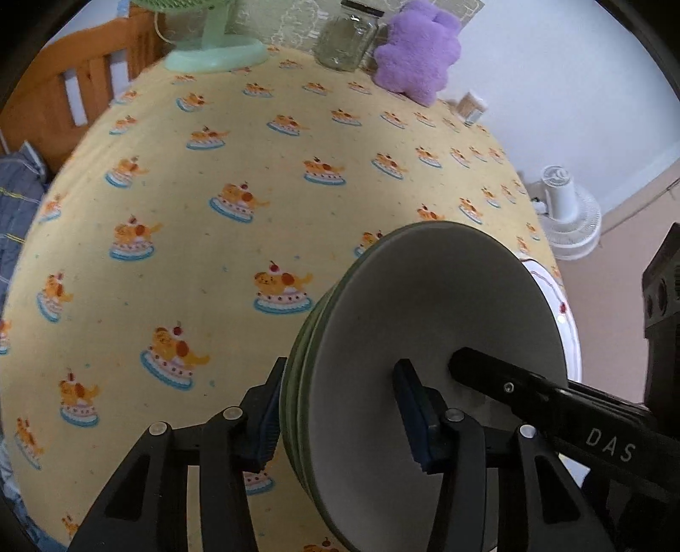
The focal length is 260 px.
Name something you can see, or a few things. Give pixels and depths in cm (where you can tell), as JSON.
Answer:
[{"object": "white floor fan", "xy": [565, 212]}, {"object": "small toothpick holder", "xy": [468, 105], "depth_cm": 37.5}, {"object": "yellow tablecloth", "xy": [254, 169], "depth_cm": 18.8}, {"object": "glass jar", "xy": [348, 38]}, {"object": "purple plush", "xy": [416, 55]}]

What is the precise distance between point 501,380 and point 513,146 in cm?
76.9

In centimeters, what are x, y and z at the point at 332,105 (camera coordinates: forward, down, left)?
(26.1, -23.7, 1.3)

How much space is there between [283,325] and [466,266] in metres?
0.108

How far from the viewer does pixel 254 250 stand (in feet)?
0.543

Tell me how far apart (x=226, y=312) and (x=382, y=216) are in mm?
149

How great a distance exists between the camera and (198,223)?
0.513 feet

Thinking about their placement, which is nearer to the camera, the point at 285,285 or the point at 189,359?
the point at 189,359

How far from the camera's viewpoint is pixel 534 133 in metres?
0.477

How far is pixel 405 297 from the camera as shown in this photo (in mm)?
114

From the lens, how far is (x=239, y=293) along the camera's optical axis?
0.153 m

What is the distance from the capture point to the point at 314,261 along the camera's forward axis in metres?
0.179

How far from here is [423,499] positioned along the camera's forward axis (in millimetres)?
92

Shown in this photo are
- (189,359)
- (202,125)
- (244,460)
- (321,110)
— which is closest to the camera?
(244,460)

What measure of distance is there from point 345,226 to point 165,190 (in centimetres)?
14.7

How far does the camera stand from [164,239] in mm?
144

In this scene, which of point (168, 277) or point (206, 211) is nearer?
point (168, 277)

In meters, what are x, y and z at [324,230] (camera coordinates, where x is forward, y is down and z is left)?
(0.191, -0.049, 0.013)
